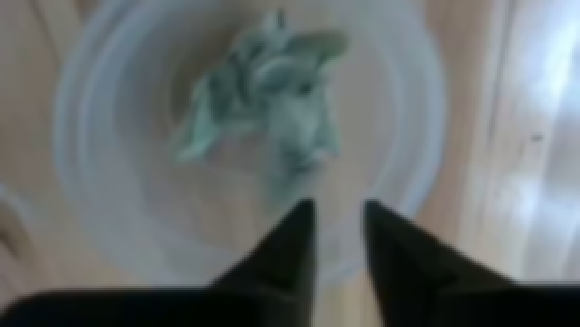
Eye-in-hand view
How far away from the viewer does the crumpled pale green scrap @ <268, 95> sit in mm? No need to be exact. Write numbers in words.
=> One hundred forty-two millimetres
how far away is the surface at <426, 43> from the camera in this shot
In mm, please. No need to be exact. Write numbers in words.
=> One hundred forty-eight millimetres
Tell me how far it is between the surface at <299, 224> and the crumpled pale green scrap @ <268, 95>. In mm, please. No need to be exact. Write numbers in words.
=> Seventy-one millimetres
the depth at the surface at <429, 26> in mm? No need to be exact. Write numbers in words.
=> One hundred forty-five millimetres
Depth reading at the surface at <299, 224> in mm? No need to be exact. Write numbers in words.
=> Eighty-six millimetres
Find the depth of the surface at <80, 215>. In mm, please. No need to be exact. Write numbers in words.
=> One hundred forty-five millimetres
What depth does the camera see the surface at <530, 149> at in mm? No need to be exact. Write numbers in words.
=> One hundred eighty-six millimetres
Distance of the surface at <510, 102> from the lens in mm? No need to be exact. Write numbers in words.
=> One hundred seventy millimetres
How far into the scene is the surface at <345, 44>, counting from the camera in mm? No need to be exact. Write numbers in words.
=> One hundred forty-three millimetres
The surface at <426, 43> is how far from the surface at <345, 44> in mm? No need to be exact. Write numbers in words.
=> Thirty-eight millimetres
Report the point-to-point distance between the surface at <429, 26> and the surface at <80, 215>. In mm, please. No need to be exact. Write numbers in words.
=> One hundred sixty-six millimetres
